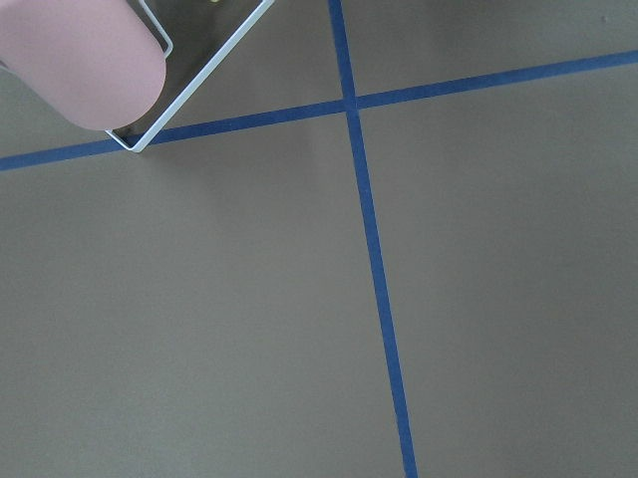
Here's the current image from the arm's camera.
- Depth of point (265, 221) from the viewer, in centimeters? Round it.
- It's 37 centimeters away.
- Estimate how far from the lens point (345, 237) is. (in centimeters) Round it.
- 37 centimeters, roughly.
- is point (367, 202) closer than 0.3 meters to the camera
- nope
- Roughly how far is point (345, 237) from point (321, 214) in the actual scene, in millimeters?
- The distance is about 26 millimeters.
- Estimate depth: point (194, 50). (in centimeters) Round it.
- It's roughly 36 centimeters from the lens.
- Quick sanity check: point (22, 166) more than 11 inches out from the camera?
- yep
